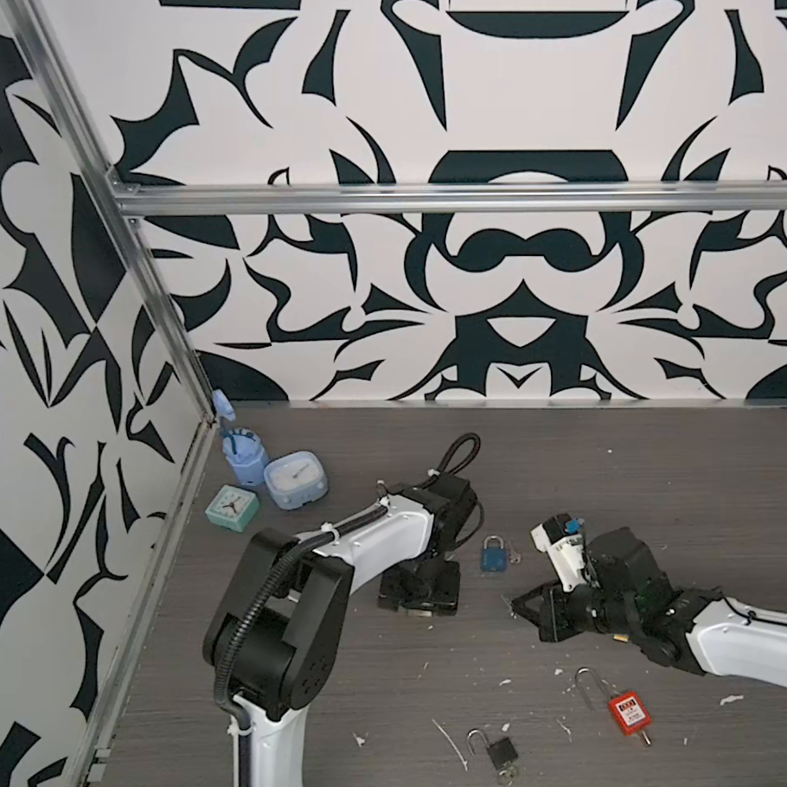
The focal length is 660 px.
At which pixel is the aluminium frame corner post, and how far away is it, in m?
(127, 224), 0.970 m
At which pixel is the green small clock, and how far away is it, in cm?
(230, 507), 105.7 cm
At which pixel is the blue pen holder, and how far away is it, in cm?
(246, 456), 106.1 cm
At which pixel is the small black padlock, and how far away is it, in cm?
(502, 753), 83.9 cm
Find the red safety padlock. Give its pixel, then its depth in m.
(627, 708), 0.862 m
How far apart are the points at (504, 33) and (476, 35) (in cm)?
3.5
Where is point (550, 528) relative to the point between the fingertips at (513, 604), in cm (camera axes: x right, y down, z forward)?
4.4, -10.6, -5.9
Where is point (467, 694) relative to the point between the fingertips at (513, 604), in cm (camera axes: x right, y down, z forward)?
-6.2, 13.0, 3.1
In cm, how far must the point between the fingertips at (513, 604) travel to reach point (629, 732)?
22.2
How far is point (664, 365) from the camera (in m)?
1.234
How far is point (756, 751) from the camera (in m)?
0.842
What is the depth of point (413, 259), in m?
1.060
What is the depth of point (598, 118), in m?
0.890
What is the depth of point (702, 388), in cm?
127.4
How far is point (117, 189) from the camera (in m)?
0.934
